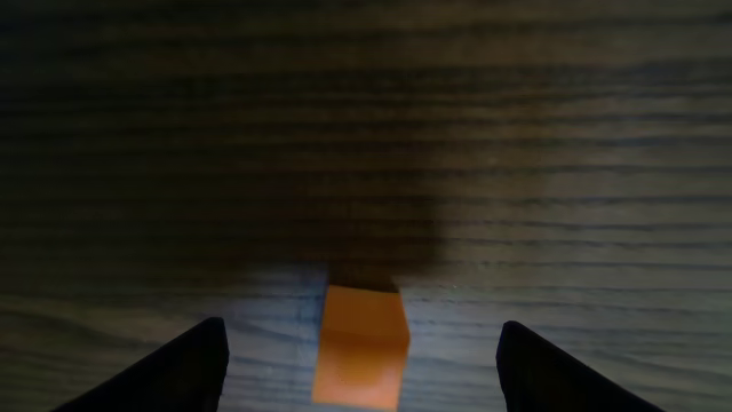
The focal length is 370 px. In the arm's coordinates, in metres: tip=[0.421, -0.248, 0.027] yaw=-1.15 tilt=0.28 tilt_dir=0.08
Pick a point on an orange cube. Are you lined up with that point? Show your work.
Orange cube: at (363, 348)
Spot straight below the gripper: (357, 324)
Offset right in the image ≈ 0.001 m
Offset up in the image ≈ -0.005 m
Image right, in the arm's axes = (cos(yaw), sin(yaw)) = (cos(-1.15), sin(-1.15)) = (0.408, -0.913)
Image up, in the arm's axes = (-sin(yaw), cos(yaw)) = (0.913, 0.408)
Move = offset right × image right + offset up × image up = 0.001 × (0.408, -0.913) + (-0.005) × (0.913, 0.408) = (-0.004, -0.003) m
Target = tip + move = (0.421, -0.248) + (-0.004, -0.003) = (0.417, -0.251) m
Distance to move = √((-0.004)² + (-0.003)²) = 0.005 m
Lined up (within 0.02 m)? 0.005 < 0.02, so yes
